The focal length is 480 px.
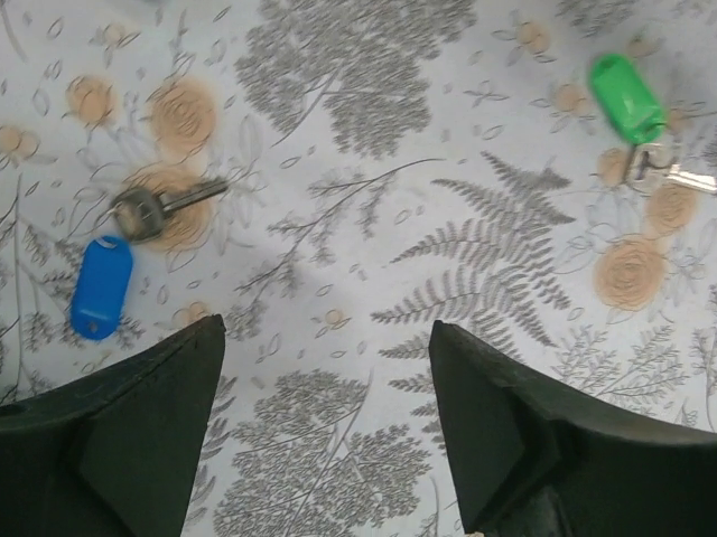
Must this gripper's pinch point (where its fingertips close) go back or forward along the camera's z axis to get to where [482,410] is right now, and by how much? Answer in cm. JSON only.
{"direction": "back", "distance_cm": 4.7}

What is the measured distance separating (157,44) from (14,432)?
19.2cm

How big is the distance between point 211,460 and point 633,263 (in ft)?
0.80

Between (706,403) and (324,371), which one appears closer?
(324,371)

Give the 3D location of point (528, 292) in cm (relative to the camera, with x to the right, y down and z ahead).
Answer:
(8.7, 1.3, 25.4)

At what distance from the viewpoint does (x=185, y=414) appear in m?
0.12

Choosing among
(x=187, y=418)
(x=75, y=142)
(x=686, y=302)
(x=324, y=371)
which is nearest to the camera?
(x=187, y=418)

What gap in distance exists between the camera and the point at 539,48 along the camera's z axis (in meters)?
0.23

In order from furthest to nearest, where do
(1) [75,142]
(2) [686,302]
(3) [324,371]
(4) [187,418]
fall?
(2) [686,302]
(3) [324,371]
(1) [75,142]
(4) [187,418]

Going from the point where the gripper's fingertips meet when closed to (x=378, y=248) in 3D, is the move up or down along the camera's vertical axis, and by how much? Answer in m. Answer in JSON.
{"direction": "up", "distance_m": 0.030}

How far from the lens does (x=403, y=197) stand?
0.23 m

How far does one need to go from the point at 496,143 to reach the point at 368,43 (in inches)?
3.06

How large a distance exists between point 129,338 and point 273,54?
0.15 metres

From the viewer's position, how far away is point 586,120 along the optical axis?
24.5 centimetres

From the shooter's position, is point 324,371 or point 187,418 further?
point 324,371

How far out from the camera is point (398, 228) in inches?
9.28

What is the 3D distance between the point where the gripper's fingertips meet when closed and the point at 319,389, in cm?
10.1

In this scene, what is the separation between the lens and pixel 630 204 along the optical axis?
0.843 feet

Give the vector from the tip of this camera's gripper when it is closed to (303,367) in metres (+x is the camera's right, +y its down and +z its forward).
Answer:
(-0.017, 0.029, 0.089)

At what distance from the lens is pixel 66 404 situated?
0.08m

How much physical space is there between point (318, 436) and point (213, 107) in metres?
0.17

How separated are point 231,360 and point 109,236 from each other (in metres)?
0.08

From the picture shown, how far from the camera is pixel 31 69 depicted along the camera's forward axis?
0.20 meters

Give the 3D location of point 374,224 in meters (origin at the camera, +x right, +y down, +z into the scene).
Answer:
(0.007, -0.021, 0.233)

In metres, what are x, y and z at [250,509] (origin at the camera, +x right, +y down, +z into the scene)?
(-0.056, 0.125, 0.245)

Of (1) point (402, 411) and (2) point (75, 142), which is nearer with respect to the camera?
(2) point (75, 142)

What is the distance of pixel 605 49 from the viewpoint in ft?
0.79
